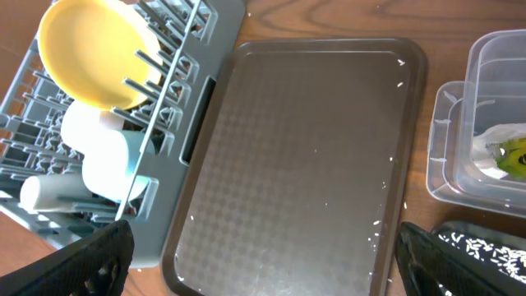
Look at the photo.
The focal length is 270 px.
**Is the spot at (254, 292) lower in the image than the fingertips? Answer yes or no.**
Yes

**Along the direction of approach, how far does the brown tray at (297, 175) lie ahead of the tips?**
Approx. 24.0 centimetres

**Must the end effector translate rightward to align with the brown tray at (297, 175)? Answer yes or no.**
Yes

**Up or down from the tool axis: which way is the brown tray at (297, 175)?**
Down

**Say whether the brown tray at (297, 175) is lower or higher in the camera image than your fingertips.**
Higher

